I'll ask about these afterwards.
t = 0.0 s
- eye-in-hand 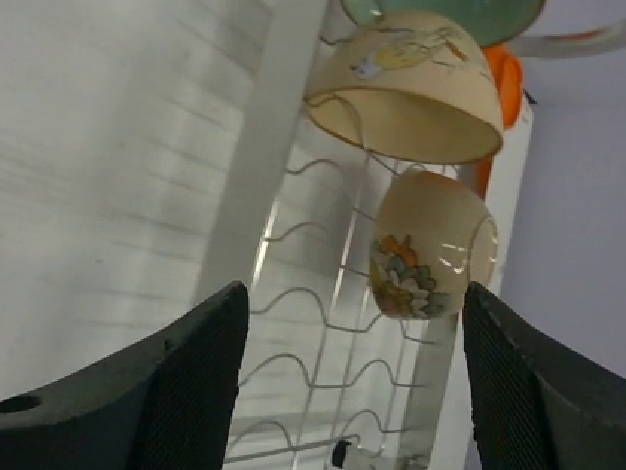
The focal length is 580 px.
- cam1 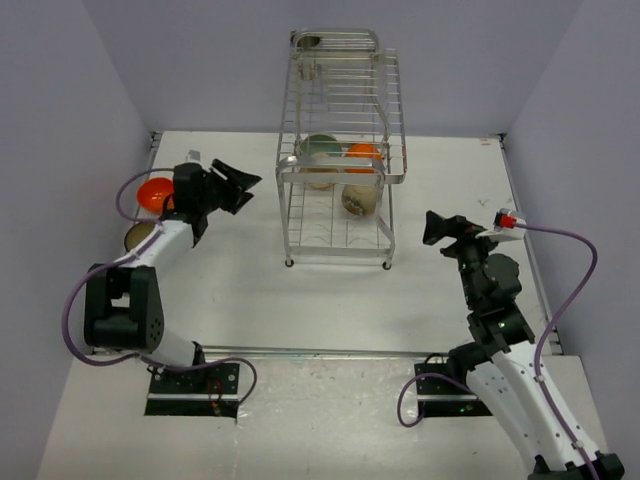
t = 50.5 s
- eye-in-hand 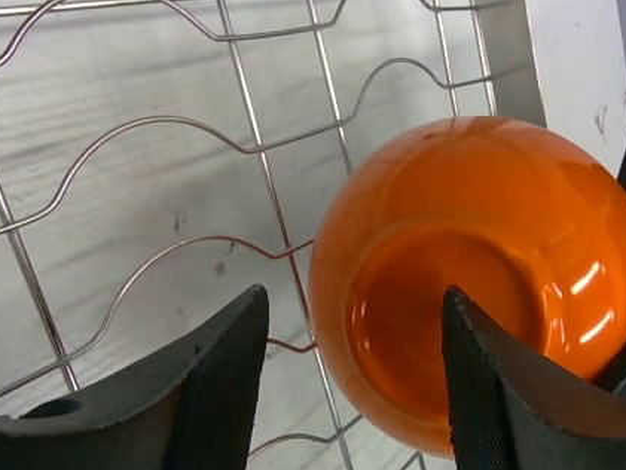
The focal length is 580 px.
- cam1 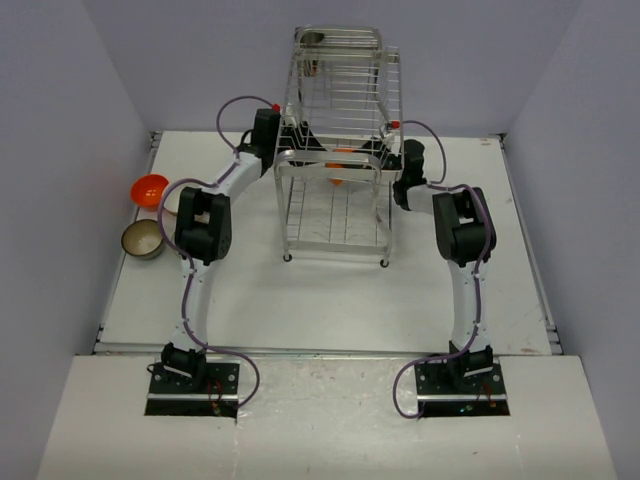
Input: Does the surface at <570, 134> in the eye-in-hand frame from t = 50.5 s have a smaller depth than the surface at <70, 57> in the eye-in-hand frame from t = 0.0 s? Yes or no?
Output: no
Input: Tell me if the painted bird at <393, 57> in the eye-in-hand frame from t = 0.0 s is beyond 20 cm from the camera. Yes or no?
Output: yes
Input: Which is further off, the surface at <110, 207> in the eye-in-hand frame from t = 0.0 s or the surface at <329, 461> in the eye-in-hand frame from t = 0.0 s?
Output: the surface at <329, 461> in the eye-in-hand frame from t = 0.0 s
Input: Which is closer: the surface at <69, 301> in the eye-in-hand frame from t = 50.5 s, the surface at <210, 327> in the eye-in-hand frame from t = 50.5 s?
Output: the surface at <210, 327> in the eye-in-hand frame from t = 50.5 s
